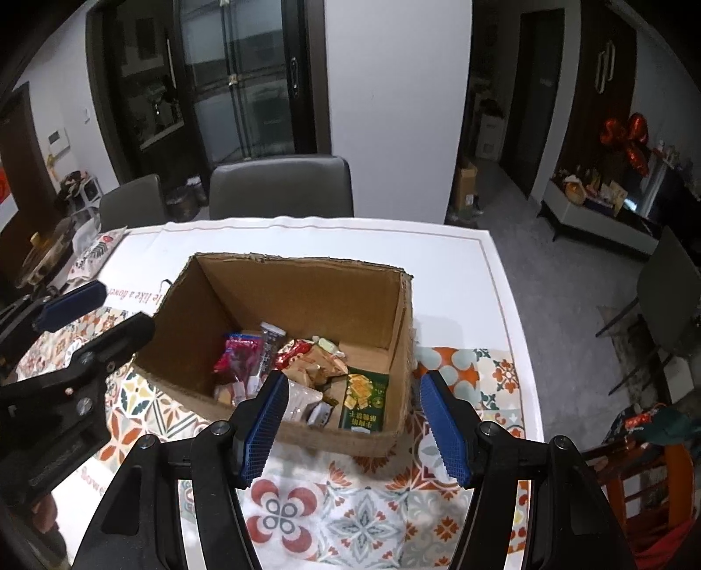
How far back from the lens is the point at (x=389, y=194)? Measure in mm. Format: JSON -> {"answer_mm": 1296}
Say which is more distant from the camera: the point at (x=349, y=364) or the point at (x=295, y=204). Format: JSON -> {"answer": "point at (x=295, y=204)"}
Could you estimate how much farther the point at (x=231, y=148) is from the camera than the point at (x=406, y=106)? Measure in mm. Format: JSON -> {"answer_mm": 308}
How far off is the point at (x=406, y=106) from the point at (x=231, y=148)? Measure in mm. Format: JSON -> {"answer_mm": 969}
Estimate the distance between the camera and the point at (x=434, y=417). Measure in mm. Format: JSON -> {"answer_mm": 98}
